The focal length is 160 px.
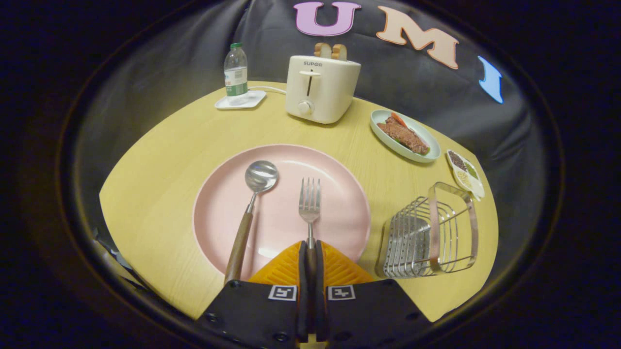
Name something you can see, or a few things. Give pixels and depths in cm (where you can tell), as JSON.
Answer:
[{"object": "spoon", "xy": [252, 208], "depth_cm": 17.7}, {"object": "pink plate", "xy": [228, 203], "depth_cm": 18.3}, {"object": "fork", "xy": [309, 206], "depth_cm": 19.5}, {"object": "wire holder", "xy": [429, 232]}]

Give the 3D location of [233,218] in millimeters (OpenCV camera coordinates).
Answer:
(-99, 54, 174)

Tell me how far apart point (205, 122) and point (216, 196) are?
0.881 feet

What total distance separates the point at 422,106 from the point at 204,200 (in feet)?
2.361

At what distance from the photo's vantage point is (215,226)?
0.159m

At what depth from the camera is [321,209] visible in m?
0.199

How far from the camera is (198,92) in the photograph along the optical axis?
1.778 feet

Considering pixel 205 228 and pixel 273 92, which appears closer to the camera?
pixel 205 228

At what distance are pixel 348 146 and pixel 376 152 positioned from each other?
6.0 centimetres

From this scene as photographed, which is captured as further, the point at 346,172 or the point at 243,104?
the point at 243,104

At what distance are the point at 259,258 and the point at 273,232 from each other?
40mm

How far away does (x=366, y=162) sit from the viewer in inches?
10.80

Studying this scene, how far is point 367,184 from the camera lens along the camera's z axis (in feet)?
0.795

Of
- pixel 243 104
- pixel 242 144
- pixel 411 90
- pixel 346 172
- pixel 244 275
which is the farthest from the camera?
pixel 411 90

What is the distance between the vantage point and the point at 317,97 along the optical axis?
0.271m

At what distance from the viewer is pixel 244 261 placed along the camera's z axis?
0.144 metres

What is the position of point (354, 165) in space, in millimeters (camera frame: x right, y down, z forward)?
(71, -30, 265)

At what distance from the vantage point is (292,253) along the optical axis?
11.7 centimetres
